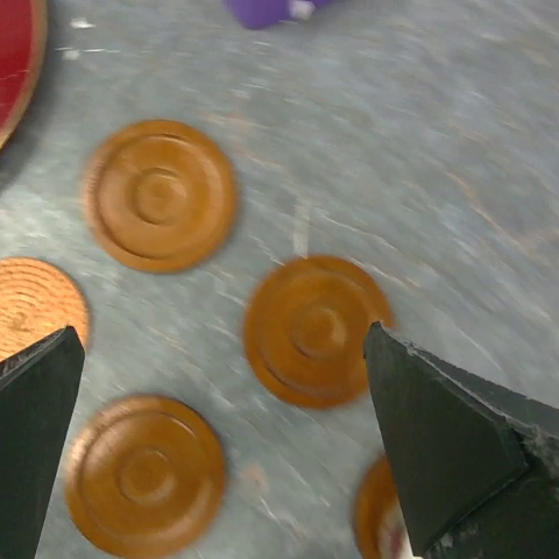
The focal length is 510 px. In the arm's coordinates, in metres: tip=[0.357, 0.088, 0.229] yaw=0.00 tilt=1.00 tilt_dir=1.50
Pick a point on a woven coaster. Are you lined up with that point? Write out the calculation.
Woven coaster: at (13, 315)
Spot straight below the gripper: (194, 337)
Offset right in the picture ≈ -0.125 m
Offset up in the picture ≈ 0.016 m
Picture right, in the arm's axes = (cos(yaw), sin(yaw)) = (cos(0.00), sin(0.00)) = (1.000, 0.000)
Picture up, in the arm's axes = (-sin(yaw), cos(yaw)) = (0.000, 1.000)
Move = offset right * picture right + offset up * picture up = -0.125 * (1.000, 0.000) + 0.016 * (0.000, 1.000) = (-0.125, 0.016) m
Goal = tip + move = (0.357, 0.088) + (-0.125, 0.016) = (0.232, 0.104) m
Distance to move = sqrt((-0.125)^2 + 0.016^2) = 0.126 m
Lined up (within 0.02 m)? 0.126 >= 0.02, so no
